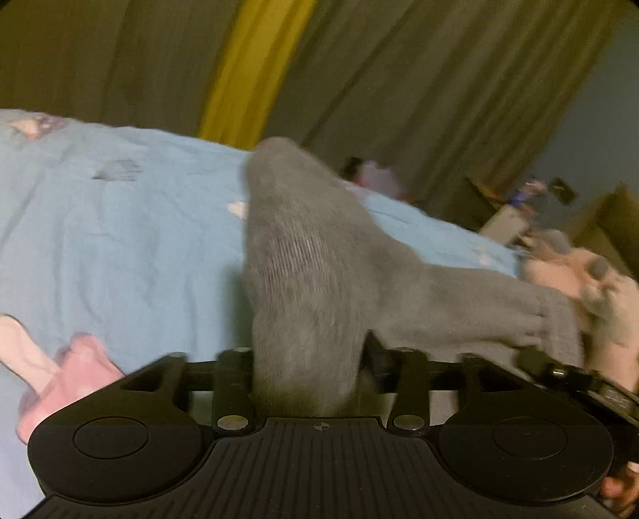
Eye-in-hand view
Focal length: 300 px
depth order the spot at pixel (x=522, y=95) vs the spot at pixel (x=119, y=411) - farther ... The spot at pixel (x=522, y=95).
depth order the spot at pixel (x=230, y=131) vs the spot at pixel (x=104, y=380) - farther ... The spot at pixel (x=230, y=131).
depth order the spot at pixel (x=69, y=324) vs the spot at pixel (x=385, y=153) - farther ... The spot at pixel (x=385, y=153).
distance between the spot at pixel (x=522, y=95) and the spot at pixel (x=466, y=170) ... 510 mm.
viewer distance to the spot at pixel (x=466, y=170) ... 1311 mm.
